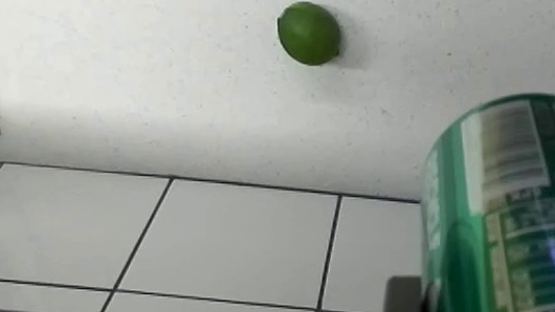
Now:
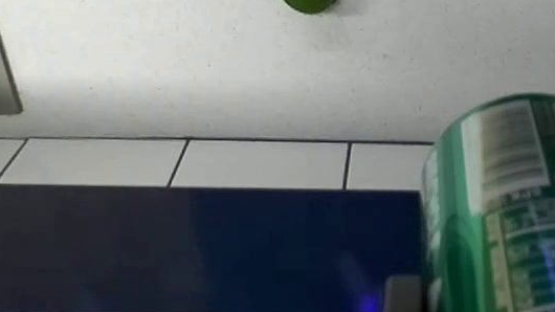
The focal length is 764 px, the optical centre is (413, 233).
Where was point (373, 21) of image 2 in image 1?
[375, 76]
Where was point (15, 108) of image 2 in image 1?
out of view
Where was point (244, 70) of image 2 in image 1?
[236, 113]
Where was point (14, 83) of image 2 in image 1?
out of view
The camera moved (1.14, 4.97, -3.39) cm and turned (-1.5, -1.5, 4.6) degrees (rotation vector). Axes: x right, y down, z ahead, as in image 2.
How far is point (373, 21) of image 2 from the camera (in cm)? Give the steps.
Match in image 1: (375, 76)
Lens distortion: small
With the camera's turn undone = (375, 76) rotated by (1.5, 1.5, -4.6) degrees = (382, 58)
Disparity in y = 58 − 21 = 37 px
Pixels from centre = 58 − 233 = -175 px
Depth = (focal length × move down − pixels from centre × move ahead) / disparity = (764 × 4.97 − (-175) × (-3.39)) / 37 = (3797.08 − 593.25) / 37 = 3203.83 / 37 = 86.6 cm
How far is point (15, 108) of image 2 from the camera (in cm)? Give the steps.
Match in image 1: out of view, so can't triangulate
Estimated depth ≈ 93.0 cm
